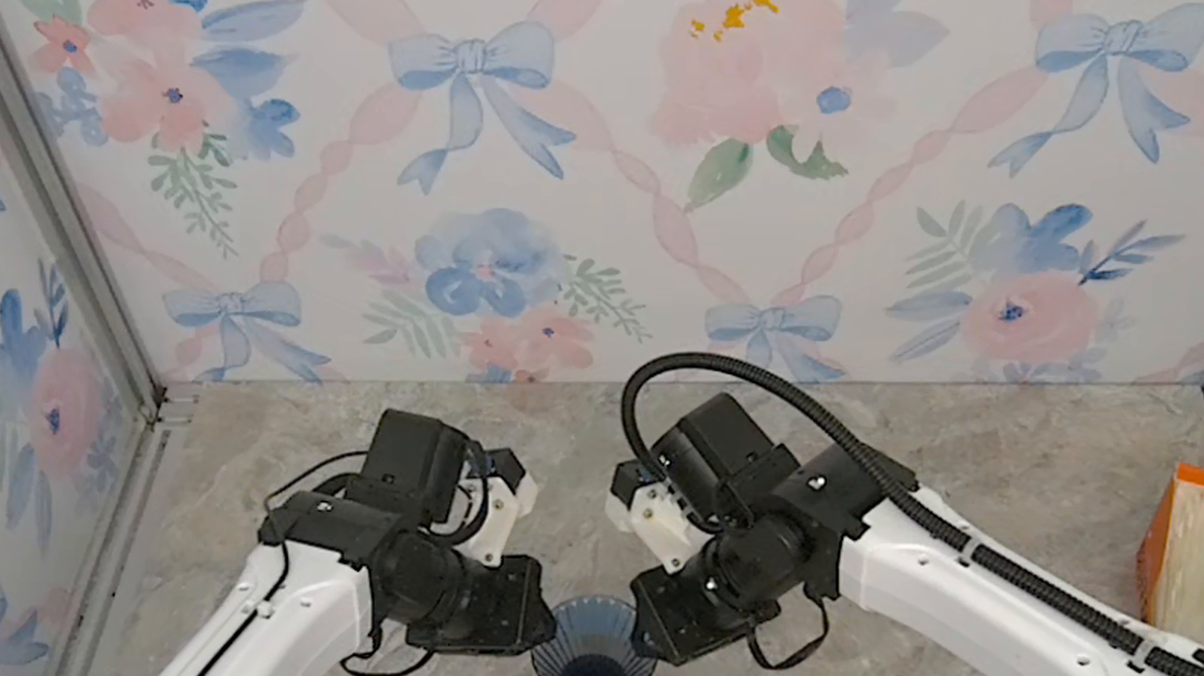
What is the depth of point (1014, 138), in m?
1.037
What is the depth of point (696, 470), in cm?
70.5
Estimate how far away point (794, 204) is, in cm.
109.1
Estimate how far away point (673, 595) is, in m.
0.771
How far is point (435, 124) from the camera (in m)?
1.018
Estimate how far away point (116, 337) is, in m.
1.170
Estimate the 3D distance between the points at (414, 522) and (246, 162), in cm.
56.5
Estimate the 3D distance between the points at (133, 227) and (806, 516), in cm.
81.0
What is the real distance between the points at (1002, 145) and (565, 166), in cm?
40.8
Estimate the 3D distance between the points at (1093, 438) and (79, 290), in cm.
104.6
